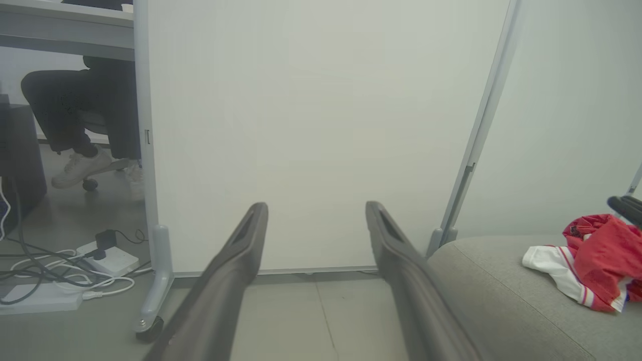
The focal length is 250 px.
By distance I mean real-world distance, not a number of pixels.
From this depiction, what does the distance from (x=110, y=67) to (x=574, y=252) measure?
4.704 feet

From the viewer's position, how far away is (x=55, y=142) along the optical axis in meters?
0.998

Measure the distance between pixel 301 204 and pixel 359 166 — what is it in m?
0.212

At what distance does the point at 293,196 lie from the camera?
0.729m

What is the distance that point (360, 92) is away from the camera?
66.5cm

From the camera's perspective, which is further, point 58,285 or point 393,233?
point 58,285

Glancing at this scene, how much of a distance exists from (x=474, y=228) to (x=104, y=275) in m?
1.328

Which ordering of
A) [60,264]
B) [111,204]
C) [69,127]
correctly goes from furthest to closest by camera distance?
[111,204] → [69,127] → [60,264]

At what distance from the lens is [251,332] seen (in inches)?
25.63

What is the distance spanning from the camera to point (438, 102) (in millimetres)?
738

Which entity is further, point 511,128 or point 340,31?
point 511,128

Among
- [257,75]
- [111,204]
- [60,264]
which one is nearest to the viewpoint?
[257,75]

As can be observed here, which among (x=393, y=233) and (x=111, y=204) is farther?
(x=111, y=204)

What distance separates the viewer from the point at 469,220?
0.959 meters

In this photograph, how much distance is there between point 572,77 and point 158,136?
1320mm

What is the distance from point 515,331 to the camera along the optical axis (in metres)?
0.413

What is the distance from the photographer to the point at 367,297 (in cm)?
82.7

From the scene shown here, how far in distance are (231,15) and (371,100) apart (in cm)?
39.5

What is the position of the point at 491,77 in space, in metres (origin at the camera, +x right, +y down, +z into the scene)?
(0.538, -0.303, 0.752)

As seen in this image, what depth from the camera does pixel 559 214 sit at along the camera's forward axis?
108.7cm

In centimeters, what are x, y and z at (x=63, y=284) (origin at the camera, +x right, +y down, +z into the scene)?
(-74.7, 32.2, 67.6)

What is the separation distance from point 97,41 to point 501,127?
1.193m

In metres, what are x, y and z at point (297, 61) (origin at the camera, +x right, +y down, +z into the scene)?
(-0.053, -0.275, 0.597)
